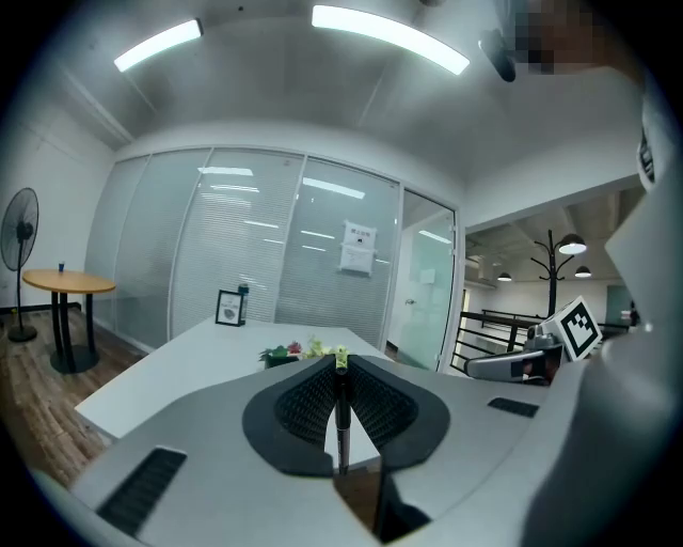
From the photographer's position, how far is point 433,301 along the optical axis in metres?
1.956

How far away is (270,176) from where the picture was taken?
4.663 ft

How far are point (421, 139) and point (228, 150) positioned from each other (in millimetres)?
2581

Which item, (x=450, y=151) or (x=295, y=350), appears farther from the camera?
(x=450, y=151)

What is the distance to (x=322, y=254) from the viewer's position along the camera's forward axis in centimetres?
148.6

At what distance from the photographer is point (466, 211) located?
1.921 meters

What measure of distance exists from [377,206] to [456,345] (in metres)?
2.071

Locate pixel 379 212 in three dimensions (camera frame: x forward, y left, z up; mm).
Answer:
(1640, -403, 673)

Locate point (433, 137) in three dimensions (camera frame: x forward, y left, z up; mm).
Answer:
(1863, -1441, 2157)

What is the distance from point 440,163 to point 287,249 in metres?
2.466

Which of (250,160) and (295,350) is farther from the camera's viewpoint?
(250,160)

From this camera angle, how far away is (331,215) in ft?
5.009

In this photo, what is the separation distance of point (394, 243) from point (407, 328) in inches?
50.23

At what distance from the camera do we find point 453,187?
6.317ft

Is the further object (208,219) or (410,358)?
(410,358)

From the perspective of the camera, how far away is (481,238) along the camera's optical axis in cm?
252.6

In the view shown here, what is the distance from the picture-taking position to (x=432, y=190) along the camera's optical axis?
183.2 cm
